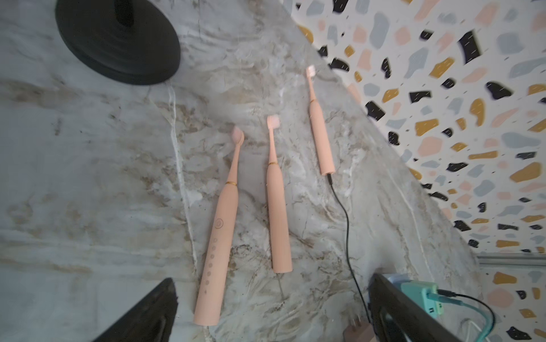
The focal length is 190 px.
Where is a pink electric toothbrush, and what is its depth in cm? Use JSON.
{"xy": [215, 271], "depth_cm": 19.3}
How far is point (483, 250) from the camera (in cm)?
66.9
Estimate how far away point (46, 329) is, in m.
0.142
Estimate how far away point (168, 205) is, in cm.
20.5
